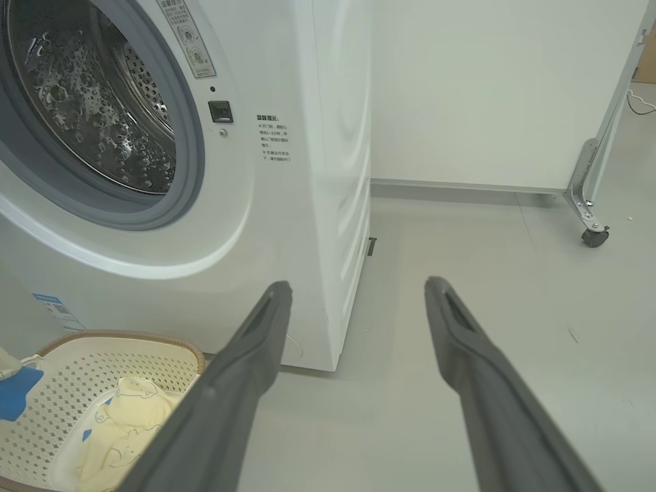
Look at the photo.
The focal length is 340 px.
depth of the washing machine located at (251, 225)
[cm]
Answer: The depth is 42.2 cm.
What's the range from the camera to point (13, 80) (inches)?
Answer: I'd say 18.1 in.
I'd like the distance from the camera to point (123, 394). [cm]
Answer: The camera is 57.5 cm from point (123, 394).
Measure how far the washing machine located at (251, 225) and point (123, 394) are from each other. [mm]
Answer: Straight line: 388 mm.
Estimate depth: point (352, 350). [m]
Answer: 0.664 m, roughly.
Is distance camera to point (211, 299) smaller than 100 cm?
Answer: Yep
